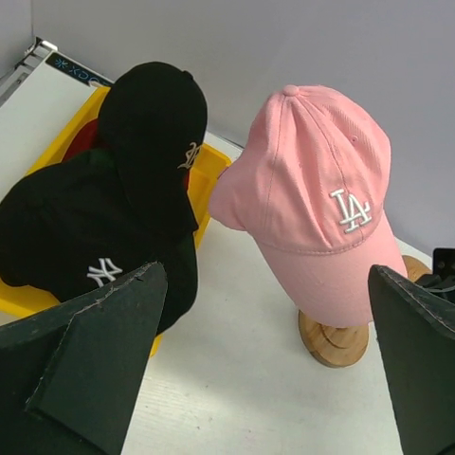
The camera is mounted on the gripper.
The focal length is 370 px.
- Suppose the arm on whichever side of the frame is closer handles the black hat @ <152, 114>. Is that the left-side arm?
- Yes
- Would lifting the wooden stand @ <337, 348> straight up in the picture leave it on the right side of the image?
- Yes
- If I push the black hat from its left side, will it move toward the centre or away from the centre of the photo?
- Toward the centre
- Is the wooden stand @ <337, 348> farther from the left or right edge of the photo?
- Left
